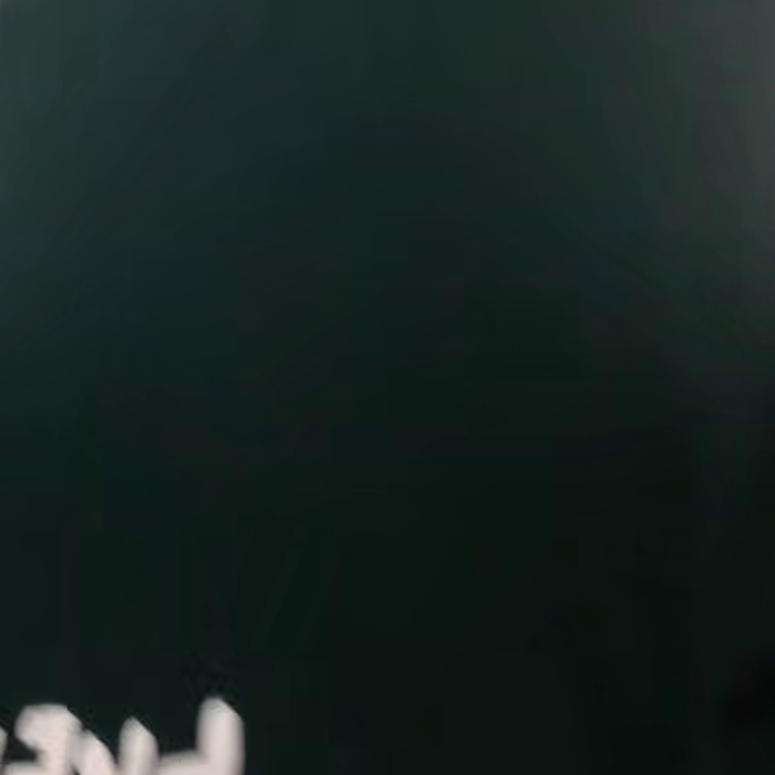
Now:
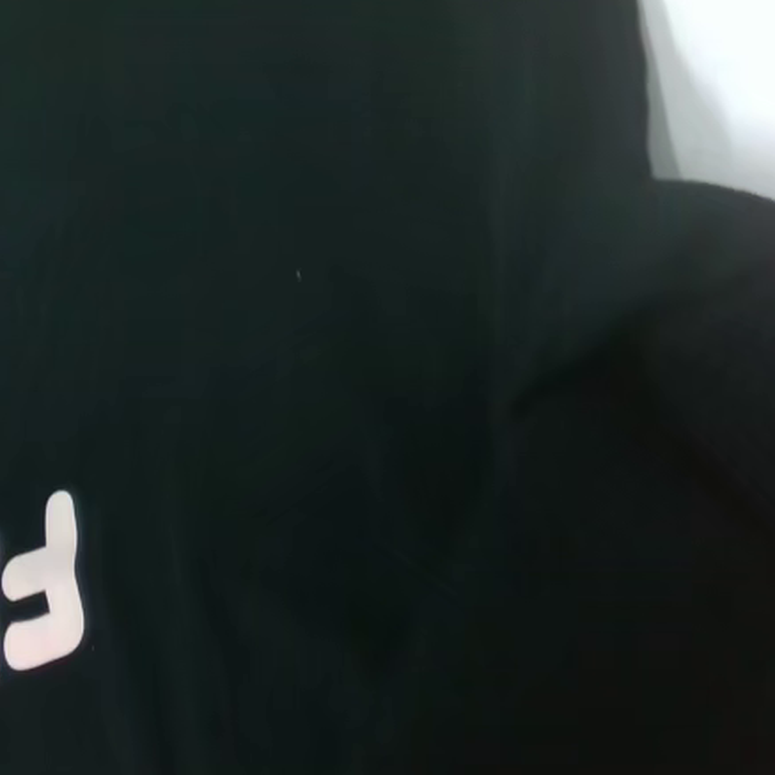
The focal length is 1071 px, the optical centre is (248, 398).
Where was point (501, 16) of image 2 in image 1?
[707, 326]
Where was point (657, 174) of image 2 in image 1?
out of view
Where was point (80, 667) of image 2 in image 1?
out of view
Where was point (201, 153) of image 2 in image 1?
[390, 397]
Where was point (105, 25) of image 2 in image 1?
[302, 262]
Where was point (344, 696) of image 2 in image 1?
out of view
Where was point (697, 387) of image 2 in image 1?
out of view
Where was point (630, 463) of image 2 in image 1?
out of view
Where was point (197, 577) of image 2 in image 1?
out of view
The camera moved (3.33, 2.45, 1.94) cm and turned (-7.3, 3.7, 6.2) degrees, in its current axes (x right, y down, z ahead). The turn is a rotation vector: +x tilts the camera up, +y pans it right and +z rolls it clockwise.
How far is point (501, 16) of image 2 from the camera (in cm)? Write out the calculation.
Match in image 1: (707, 326)
Lens distortion: small
Corrected for the turn = (707, 326) rotated by (7.3, -3.7, -6.2) degrees = (618, 145)
Disparity in y = 145 - 16 = 129 px
Pixels from centre = 145 - 398 = -253 px
Depth = (focal length * move down - pixels from centre * move ahead) / disparity = (1071 * 2.45 - (-253) * 1.94) / 129 = (2623.95 - (-490.82)) / 129 = 3114.77 / 129 = 24.1 cm
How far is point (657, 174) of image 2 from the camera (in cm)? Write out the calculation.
Match in image 1: out of view, so can't triangulate
Depth: about 21.9 cm
